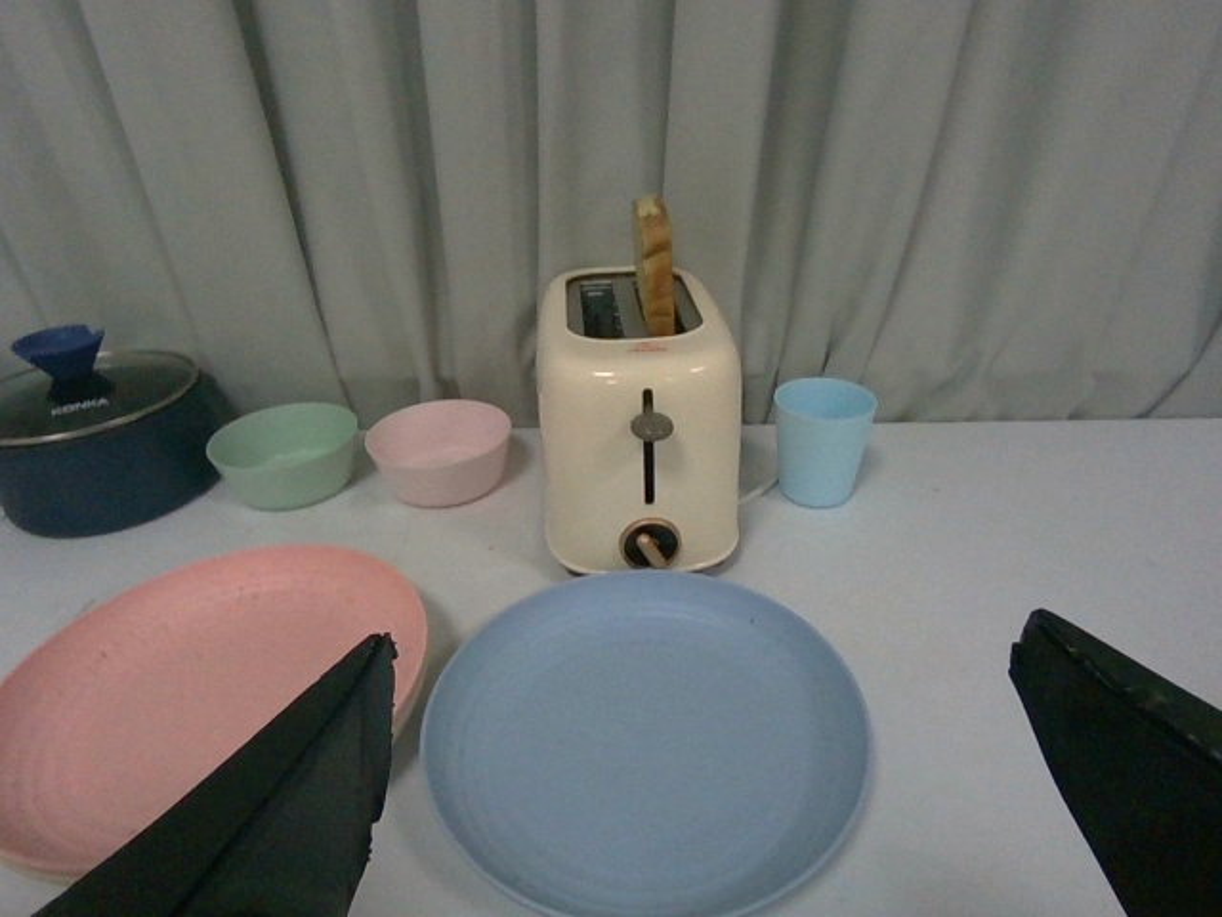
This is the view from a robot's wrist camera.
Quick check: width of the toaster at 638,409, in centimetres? ~12.5 centimetres
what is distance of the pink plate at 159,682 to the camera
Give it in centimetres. ~44.2 centimetres
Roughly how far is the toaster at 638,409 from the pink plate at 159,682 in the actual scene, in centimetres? ~32.3 centimetres
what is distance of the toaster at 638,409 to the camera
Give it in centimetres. ~45.0 centimetres
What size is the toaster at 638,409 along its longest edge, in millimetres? ~188 millimetres
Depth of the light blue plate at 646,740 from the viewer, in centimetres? ~40.4 centimetres
